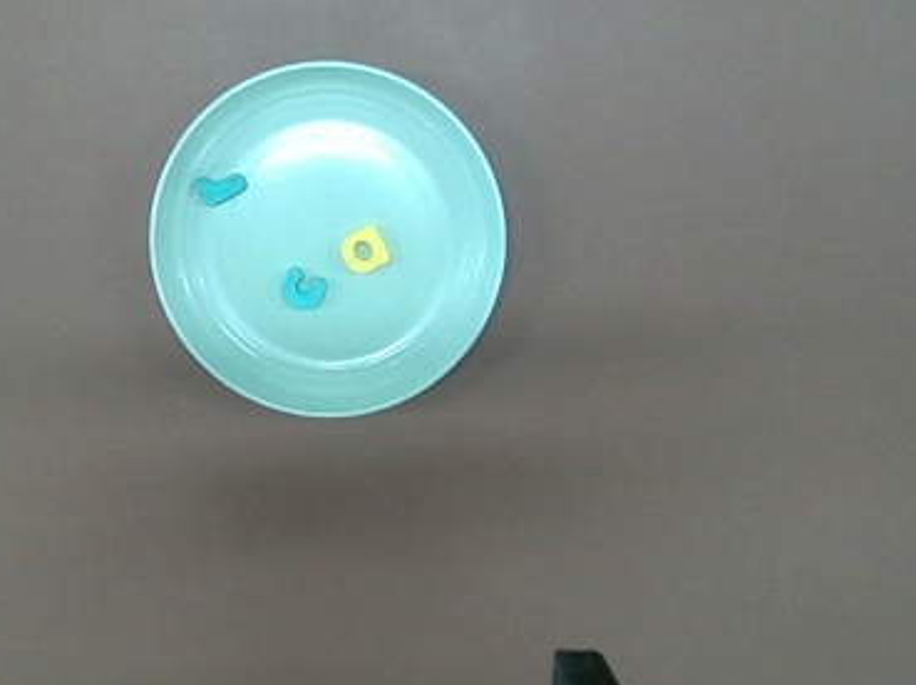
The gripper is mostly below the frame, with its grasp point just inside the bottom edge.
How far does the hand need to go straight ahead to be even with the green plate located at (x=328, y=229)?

About 0.40 m, forward only.

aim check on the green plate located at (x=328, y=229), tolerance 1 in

No.

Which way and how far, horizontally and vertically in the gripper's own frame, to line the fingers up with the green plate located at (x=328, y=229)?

Shift 0.01 m right and 0.07 m up.

